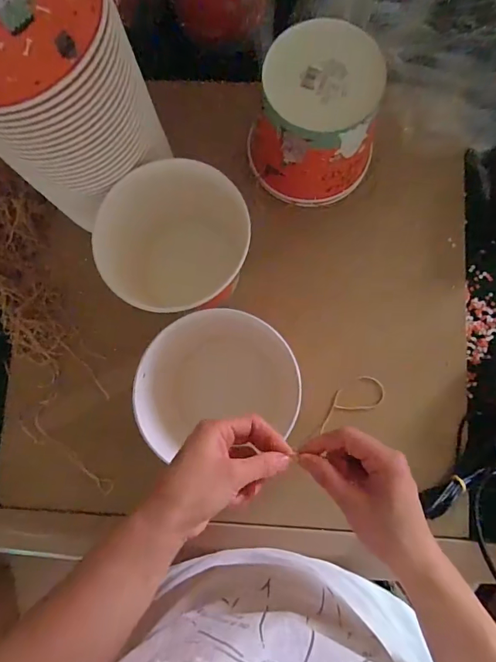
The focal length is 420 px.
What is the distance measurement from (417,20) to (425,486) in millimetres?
606

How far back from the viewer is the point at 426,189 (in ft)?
1.90

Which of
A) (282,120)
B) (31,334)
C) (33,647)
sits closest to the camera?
(33,647)

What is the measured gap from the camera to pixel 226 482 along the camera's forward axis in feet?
1.01

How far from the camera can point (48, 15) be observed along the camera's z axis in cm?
28.1

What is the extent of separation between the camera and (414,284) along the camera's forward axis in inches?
22.93

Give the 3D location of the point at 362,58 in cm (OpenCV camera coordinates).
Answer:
(12.2, -28.8, 45.0)

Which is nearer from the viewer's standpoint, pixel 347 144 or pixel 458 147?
pixel 347 144

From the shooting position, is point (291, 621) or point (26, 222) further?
point (26, 222)

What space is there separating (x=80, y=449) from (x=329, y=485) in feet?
1.19

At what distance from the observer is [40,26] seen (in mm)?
282

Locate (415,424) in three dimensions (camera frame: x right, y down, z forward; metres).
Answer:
(0.219, 0.121, 0.554)

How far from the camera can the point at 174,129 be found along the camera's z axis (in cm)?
53.4

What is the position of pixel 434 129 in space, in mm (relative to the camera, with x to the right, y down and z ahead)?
(253, -272, 574)

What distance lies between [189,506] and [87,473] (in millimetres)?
307

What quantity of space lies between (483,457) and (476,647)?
0.28 metres

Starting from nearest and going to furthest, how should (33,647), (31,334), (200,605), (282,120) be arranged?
1. (33,647)
2. (200,605)
3. (282,120)
4. (31,334)

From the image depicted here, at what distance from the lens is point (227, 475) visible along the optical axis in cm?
31.0

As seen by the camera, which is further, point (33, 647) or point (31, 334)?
point (31, 334)

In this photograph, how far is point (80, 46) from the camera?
314 mm

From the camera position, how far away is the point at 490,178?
56.4 cm

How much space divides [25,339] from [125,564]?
0.36 meters

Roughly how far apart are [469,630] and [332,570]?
181 mm
